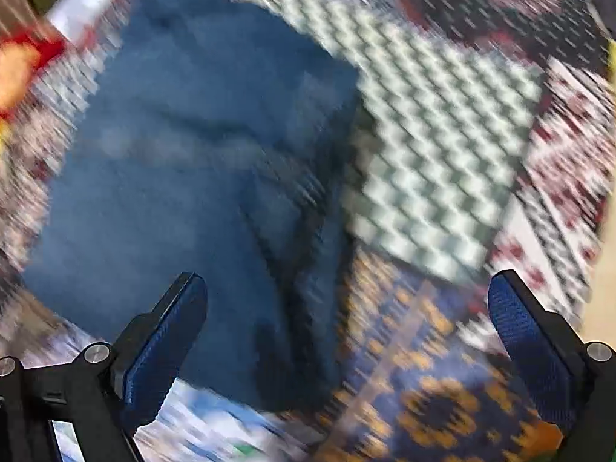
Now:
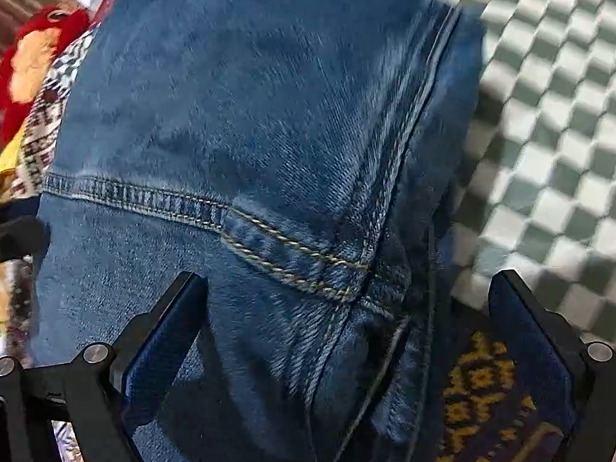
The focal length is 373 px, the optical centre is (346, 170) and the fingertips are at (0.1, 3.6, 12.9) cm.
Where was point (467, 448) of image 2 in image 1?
[361, 333]
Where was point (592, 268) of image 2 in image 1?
[435, 213]
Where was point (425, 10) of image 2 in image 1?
[338, 64]
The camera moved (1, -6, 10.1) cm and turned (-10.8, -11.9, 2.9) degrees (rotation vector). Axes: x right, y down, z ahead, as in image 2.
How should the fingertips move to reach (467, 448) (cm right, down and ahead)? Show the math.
In image 1: (361, 333)
Lens distortion: too large to triangulate
Depth by eye ≈ 11.9 cm
Right of the camera ≈ 5.1 cm
Down from the camera ≈ 11.8 cm
Offset = (right, down, depth) - fingertips = (5.1, 11.8, 11.9) - (0.1, 3.6, 12.9) = (5.0, 8.2, -1.0) cm
Between the fingers? no
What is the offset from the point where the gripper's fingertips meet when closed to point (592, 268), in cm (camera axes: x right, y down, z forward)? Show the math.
In image 1: (435, 213)
Lens distortion: too large to triangulate
Depth by eye ≈ 12.3 cm
Right of the camera ≈ 9.9 cm
Down from the camera ≈ 4.0 cm
Offset = (right, down, depth) - fingertips = (9.9, 4.0, 12.3) - (0.1, 3.6, 12.9) = (9.8, 0.4, -0.6) cm
Between the fingers? no
